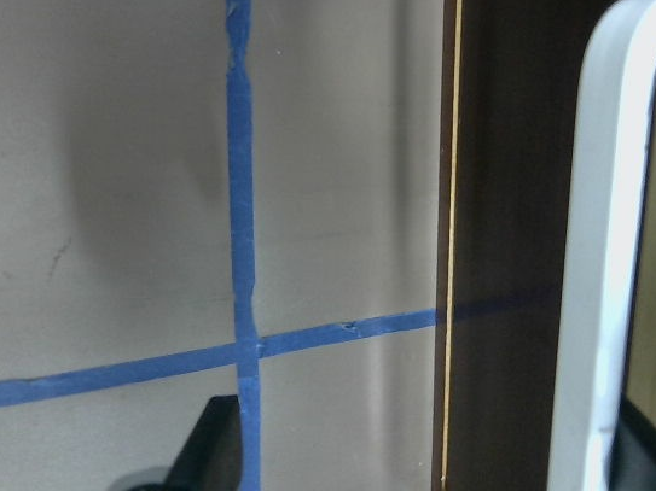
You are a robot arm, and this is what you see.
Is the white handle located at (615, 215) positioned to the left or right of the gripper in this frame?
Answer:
right
